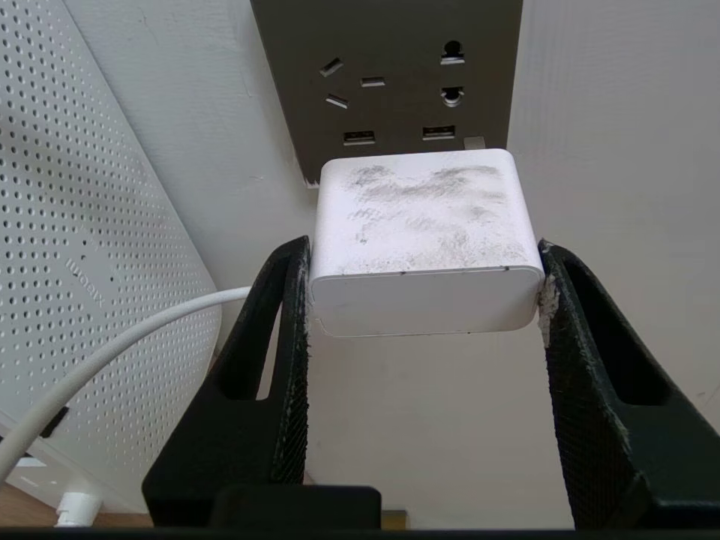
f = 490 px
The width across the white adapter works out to 0.054 m.
